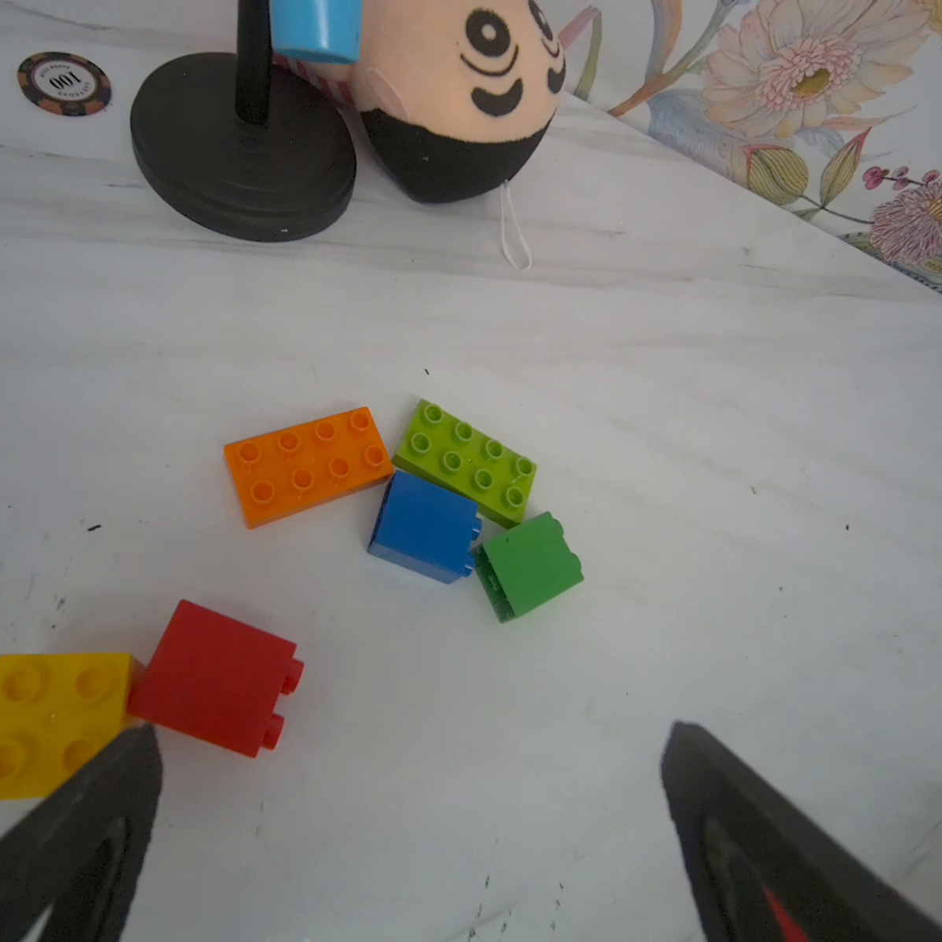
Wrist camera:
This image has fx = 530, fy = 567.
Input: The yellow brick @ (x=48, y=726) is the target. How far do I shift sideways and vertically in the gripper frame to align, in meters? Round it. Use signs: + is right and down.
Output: [-0.09, 0.03]
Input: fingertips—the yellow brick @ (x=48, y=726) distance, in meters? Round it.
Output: 0.10
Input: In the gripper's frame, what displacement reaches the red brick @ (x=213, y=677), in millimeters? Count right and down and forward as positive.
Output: [-59, 36, 50]
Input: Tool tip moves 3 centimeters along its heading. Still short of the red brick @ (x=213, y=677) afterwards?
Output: yes
